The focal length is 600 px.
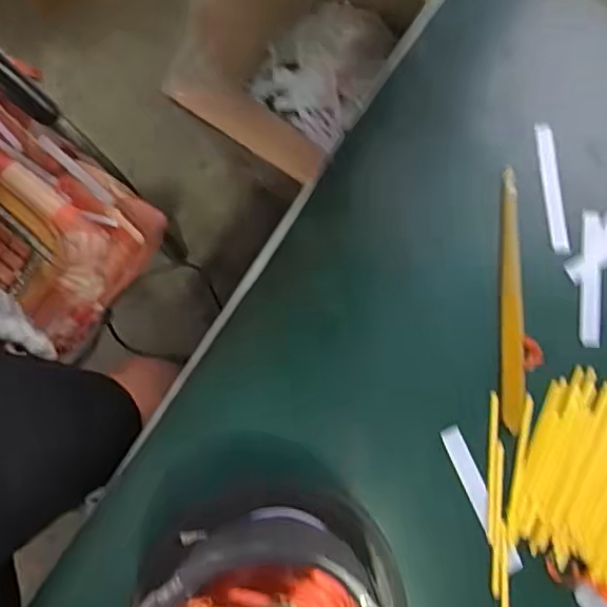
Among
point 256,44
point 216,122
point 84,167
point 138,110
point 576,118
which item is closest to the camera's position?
point 576,118

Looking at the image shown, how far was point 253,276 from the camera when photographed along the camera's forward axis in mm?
487

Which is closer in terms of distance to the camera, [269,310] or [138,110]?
[269,310]

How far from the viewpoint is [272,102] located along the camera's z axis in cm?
108.3

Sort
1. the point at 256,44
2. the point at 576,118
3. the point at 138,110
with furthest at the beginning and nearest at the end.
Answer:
the point at 138,110, the point at 256,44, the point at 576,118

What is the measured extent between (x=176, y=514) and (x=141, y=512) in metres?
0.027

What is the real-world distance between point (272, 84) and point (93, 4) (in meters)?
0.497

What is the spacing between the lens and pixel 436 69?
1.723ft

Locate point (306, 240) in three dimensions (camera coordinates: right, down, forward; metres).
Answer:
(0.002, -0.051, 0.488)

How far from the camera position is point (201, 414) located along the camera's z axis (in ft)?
1.518

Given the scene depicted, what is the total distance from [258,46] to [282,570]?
961 millimetres

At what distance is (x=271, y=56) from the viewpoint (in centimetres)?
109.6

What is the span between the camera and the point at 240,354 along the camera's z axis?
0.479 meters

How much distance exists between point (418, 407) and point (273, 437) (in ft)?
0.388

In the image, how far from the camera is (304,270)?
489 mm

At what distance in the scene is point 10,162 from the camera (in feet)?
2.304

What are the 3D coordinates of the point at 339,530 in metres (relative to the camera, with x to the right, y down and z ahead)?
(0.026, 0.163, 0.431)

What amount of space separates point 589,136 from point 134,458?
46.1 centimetres

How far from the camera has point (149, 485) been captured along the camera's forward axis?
0.443 m

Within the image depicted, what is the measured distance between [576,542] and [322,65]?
0.909 meters

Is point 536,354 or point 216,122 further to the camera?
point 216,122

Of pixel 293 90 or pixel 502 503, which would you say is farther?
pixel 293 90

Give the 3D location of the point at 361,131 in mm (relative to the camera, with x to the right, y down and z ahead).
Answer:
(50, -147, 513)
